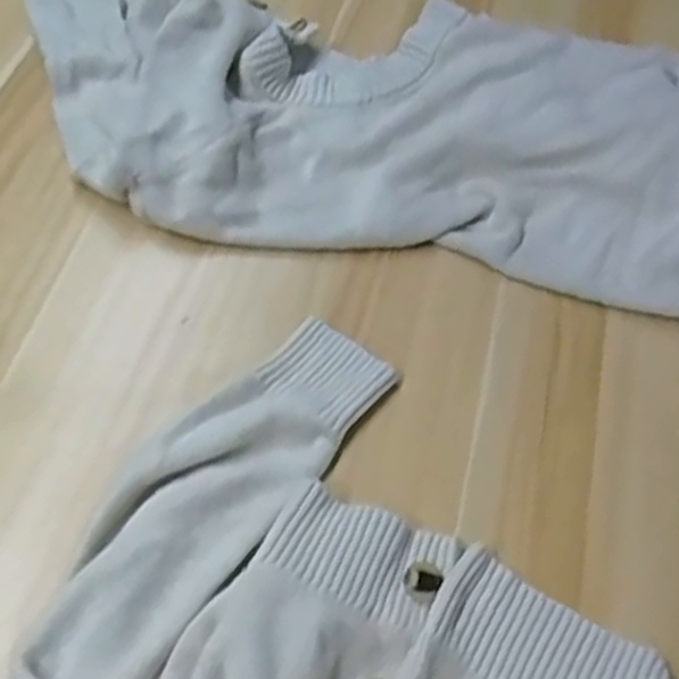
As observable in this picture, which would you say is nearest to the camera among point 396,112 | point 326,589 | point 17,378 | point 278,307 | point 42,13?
point 326,589

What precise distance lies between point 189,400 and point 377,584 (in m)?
0.19

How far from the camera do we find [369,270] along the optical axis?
73.5 cm

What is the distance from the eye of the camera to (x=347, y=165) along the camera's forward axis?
77.2 cm

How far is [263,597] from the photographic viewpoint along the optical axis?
54.2 centimetres

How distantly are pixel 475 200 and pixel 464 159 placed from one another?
3.8cm

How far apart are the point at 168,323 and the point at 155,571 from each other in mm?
202

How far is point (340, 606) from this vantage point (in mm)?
558

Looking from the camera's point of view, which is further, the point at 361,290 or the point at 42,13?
the point at 42,13

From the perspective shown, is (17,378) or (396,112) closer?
(17,378)

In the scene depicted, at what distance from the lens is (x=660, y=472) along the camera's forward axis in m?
0.63

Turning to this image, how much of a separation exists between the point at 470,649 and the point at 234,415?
0.23m

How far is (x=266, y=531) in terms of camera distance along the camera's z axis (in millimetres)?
595

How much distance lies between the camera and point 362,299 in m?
0.72

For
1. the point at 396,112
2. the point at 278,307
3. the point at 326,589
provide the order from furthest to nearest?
1. the point at 396,112
2. the point at 278,307
3. the point at 326,589

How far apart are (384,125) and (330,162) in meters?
0.06

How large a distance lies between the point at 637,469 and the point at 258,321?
0.31 meters

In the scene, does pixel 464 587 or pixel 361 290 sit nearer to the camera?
pixel 464 587

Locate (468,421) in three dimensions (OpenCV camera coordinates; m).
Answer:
(0.096, 0.061, 0.653)

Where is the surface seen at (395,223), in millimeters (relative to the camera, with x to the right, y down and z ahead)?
(48, -99, 745)

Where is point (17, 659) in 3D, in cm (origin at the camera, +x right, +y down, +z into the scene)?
(-18.7, 18.6, 52.6)

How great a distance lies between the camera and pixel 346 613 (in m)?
0.56

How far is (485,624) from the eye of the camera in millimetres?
572
